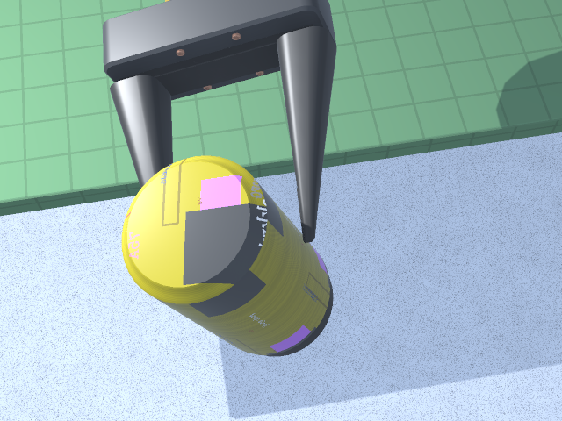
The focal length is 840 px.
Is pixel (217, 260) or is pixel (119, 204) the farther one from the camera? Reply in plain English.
Pixel (119, 204) is farther.

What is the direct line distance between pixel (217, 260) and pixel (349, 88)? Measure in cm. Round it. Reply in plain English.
~56 cm

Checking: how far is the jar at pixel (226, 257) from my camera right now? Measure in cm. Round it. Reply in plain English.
I'd estimate 37 cm.

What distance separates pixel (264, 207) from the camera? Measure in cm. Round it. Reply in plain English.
Its depth is about 38 cm.

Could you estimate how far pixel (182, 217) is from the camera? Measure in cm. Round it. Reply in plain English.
Its depth is about 38 cm.

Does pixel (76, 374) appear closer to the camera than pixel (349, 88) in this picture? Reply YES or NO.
NO

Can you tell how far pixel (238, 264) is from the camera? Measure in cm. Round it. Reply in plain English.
37 cm.

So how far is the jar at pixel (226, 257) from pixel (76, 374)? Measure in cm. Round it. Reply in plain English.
121 cm

